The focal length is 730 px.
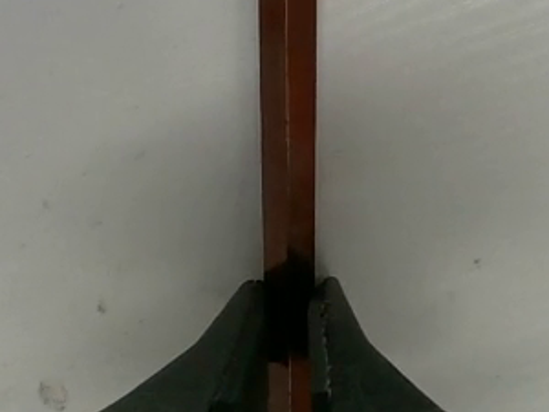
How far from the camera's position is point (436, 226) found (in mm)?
140

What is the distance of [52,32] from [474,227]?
88 millimetres

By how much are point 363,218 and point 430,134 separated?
21 millimetres

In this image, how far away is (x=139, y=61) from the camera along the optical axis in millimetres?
135

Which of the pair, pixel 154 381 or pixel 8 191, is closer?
pixel 154 381

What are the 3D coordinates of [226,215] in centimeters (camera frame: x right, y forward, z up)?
(-0.9, 14.5, -0.2)

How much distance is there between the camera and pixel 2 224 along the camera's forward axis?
15.2 centimetres

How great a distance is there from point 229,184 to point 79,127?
31 millimetres

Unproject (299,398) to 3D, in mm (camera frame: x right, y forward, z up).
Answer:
(5, 153, -41)

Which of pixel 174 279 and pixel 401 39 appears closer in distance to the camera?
pixel 401 39

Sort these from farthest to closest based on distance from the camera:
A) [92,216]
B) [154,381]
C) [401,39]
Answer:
[92,216], [401,39], [154,381]

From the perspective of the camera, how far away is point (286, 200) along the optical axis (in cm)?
13.9

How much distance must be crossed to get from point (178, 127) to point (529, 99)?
66 mm

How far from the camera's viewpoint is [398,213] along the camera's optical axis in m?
0.140

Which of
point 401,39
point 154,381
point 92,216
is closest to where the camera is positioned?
point 154,381

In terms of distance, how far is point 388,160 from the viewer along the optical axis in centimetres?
13.7

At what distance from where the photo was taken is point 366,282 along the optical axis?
0.147 metres

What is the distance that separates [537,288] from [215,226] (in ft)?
0.216

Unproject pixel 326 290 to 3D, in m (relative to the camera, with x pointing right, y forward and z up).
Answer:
(0.010, 0.137, -0.016)

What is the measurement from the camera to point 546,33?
4.89 inches

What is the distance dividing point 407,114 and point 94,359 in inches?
3.42

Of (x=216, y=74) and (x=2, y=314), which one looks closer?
(x=216, y=74)

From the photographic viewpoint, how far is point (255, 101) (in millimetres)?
136
